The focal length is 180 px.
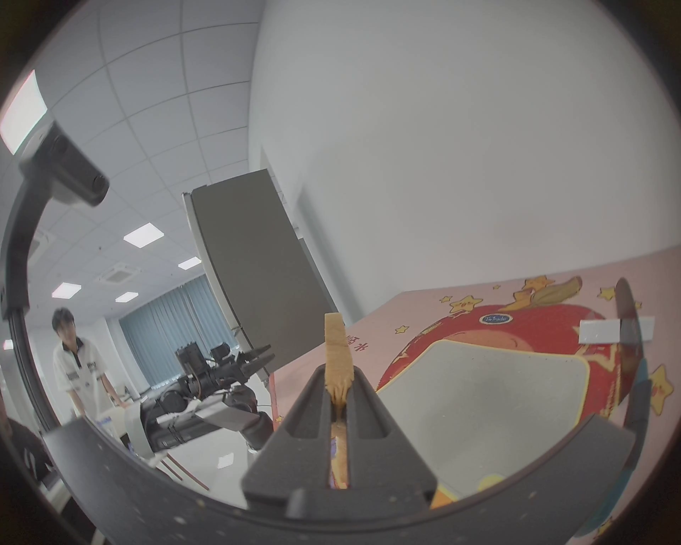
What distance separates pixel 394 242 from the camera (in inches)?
26.17

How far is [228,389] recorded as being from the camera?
1.086 ft

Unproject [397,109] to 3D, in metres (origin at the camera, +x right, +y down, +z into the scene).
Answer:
(0.164, -0.465, 0.402)

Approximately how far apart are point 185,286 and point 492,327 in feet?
20.59

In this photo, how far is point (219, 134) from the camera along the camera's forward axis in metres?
1.54

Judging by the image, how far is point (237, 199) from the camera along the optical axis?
34.35 inches

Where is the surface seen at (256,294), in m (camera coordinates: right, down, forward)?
(-0.412, 0.106, 0.859)

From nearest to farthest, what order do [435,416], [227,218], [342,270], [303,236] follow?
1. [435,416]
2. [227,218]
3. [342,270]
4. [303,236]

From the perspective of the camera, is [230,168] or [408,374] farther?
[230,168]

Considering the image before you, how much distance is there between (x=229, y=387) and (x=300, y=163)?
1150 millimetres

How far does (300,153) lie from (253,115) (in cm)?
112.5

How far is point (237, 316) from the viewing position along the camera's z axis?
0.81 m

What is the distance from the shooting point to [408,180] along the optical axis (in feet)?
1.64

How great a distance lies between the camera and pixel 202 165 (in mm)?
1793

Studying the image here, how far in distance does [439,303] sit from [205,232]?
1.05 meters

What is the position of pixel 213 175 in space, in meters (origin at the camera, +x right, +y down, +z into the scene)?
(-1.795, -1.375, 2.099)

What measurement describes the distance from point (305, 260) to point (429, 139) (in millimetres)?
773

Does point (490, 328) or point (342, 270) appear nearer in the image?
point (490, 328)

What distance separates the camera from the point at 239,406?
316mm

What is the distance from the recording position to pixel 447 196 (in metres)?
0.42

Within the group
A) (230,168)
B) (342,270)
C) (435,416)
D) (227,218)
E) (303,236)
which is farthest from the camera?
(230,168)

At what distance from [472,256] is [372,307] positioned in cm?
64.3
